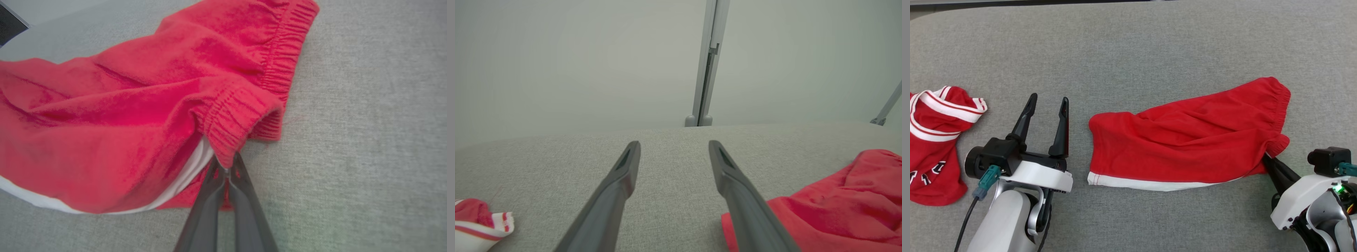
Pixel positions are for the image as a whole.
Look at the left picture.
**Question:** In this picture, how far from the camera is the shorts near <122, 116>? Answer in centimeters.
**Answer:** About 11.1 cm

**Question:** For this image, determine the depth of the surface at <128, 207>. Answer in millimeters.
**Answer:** About 102 mm

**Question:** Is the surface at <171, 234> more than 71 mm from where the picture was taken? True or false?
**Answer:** True

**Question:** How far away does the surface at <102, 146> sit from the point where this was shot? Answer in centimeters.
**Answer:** About 9.8 cm

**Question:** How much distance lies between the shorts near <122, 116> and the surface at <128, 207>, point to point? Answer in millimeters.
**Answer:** About 57 mm

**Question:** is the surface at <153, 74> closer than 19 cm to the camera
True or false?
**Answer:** True

